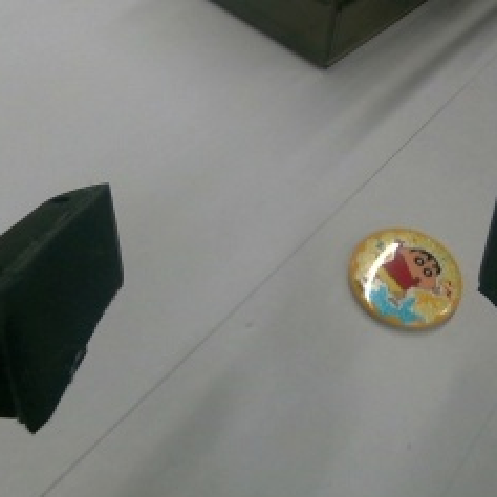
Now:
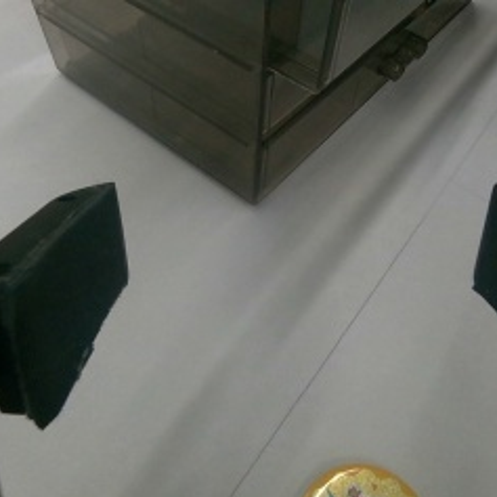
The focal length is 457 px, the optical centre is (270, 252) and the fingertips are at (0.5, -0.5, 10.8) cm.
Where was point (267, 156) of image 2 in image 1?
[340, 18]
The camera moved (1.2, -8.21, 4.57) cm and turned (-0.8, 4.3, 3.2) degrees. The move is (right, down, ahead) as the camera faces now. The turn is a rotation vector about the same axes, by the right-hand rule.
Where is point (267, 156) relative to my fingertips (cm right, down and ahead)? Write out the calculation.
Match in image 1: (340, 18)
Lens distortion: small
Corrected for the turn = (340, 18) rotated by (0.8, -4.3, -3.2) degrees = (292, 9)
Parallax in y = 9 − 156 = -147 px
Pixels from centre = 9 − 252 = -243 px
Depth = (focal length × move down − pixels from centre × move ahead) ÷ parallax = (457 × (-8.21) − (-243) × 4.57) ÷ (-147) = (-3751.97 − (-1110.51)) ÷ (-147) = -2641.46 ÷ (-147) = 18.0 cm
Right of the camera = (x − centre x) × depth ÷ focal length = (267 − 270) × 18.0 ÷ 457 = -0.1 cm
Down from the camera = (y − centre y) × depth ÷ focal length = (156 − 252) × 18.0 ÷ 457 = -3.8 cm
Offset = (right, down, depth) − fingertips = (-0.1, -3.8, 18.0) − (0.5, -0.5, 10.8) = (-0.6, -3.3, 7.2) cm
If I closed now, would that point be between the fingertips? no
